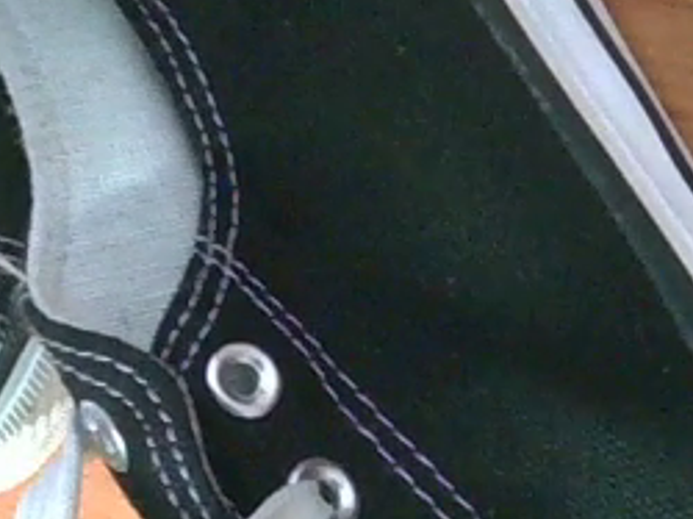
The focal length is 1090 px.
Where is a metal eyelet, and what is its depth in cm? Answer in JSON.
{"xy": [245, 378], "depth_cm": 14.1}
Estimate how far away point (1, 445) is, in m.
0.21
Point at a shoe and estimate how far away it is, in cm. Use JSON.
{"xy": [453, 398], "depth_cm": 13.3}
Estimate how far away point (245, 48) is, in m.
0.14
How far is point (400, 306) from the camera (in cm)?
13.7
